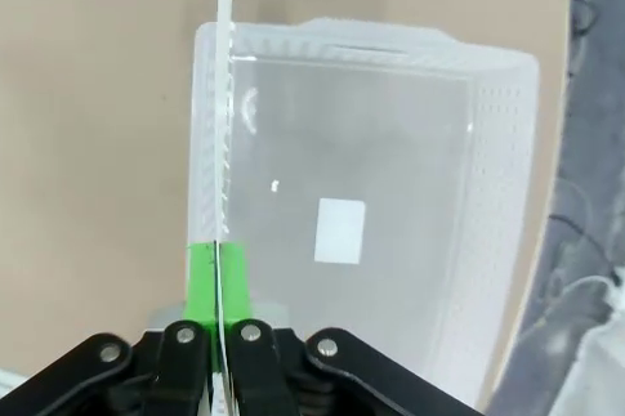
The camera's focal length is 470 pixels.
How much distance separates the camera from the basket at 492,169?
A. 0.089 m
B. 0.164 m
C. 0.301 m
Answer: C
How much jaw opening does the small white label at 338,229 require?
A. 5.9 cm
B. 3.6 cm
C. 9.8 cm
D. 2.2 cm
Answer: B
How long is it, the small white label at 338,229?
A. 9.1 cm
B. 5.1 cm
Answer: B
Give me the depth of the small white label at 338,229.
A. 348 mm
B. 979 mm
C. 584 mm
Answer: A
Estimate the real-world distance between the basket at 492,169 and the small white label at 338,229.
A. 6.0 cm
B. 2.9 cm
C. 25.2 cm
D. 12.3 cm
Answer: D
